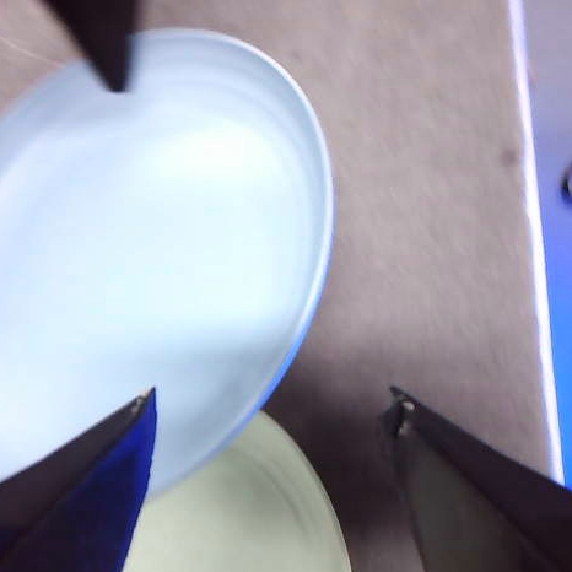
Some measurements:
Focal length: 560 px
### Is the plate at x=128, y=242 further left than the gripper is? Yes or no?
Yes

### How much reach is still needed along the approach axis to get level with the plate at x=128, y=242?
About 13.3cm

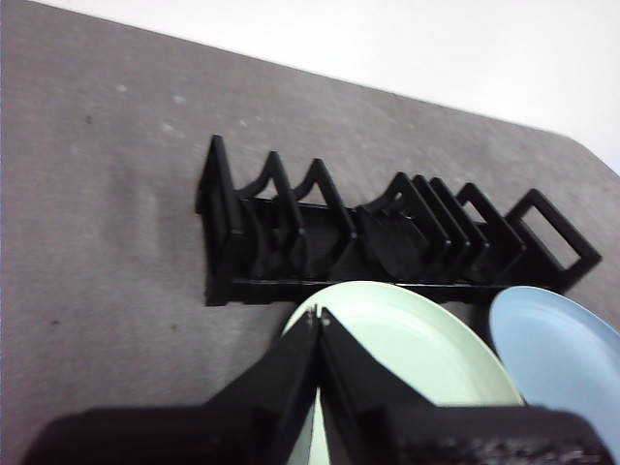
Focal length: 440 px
### Is the blue plate at x=558, y=351 further left than the gripper is? Yes or no?
No

### How much reach is still needed along the approach axis to get level with the green plate at x=410, y=333?
About 21.2cm

